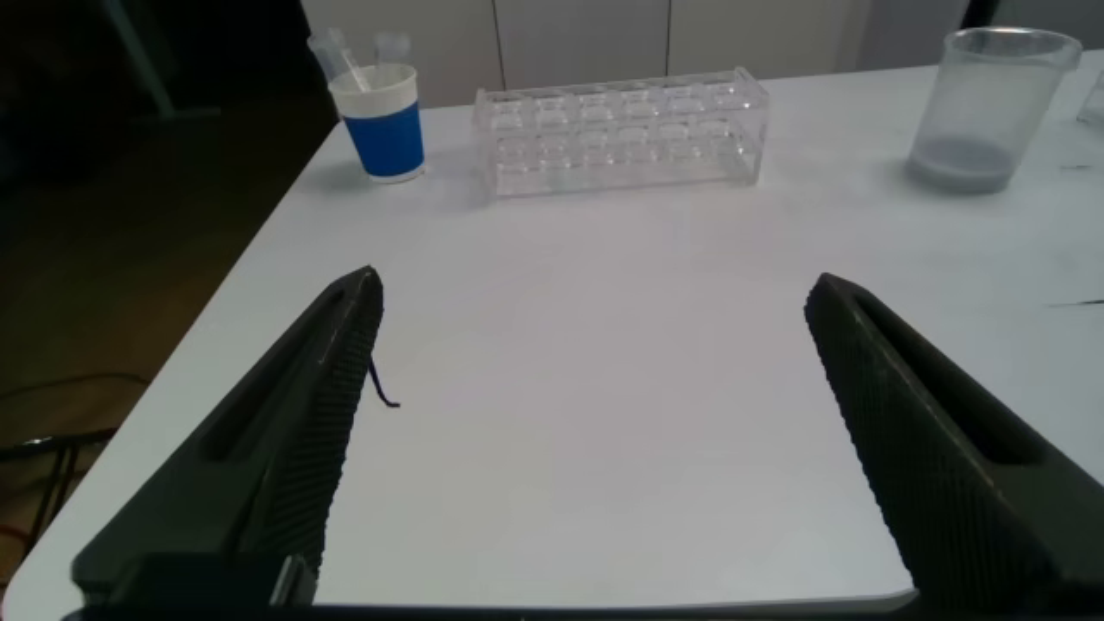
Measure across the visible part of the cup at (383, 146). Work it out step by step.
True size ≈ 8.6 cm
Endpoints: (374, 89), (390, 181)
Size in pixels = √((390 - 374)² + (181 - 89)²) = 93 px
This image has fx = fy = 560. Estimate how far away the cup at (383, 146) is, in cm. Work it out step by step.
Distance from the camera = focal length × true size / size in pixels = 560 × 8.6 / 93 = 51.8 cm
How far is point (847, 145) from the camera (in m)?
0.518
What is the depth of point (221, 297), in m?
0.421
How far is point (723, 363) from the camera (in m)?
0.328
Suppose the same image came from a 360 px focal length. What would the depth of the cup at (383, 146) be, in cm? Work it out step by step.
Distance from the camera = focal length × true size / size in pixels = 360 × 8.6 / 93 = 33.3 cm
